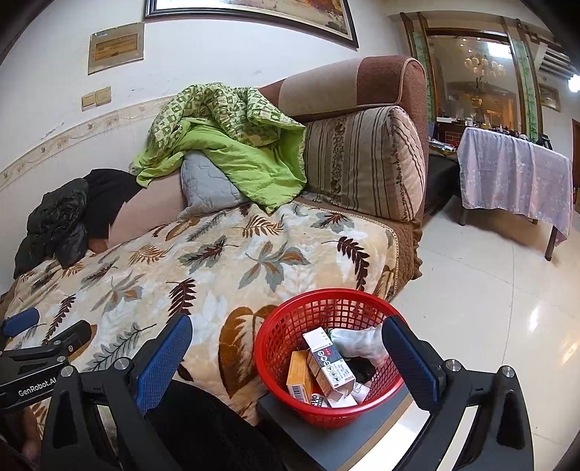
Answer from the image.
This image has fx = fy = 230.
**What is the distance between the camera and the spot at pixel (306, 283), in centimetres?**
40.8 centimetres.

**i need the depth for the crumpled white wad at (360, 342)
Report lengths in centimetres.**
28.8 centimetres.

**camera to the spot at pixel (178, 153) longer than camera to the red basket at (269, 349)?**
Yes.

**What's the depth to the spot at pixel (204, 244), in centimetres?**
59.8 centimetres.

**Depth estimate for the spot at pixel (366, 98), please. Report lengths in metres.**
0.601 metres.

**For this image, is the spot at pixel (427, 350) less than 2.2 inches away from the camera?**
No.

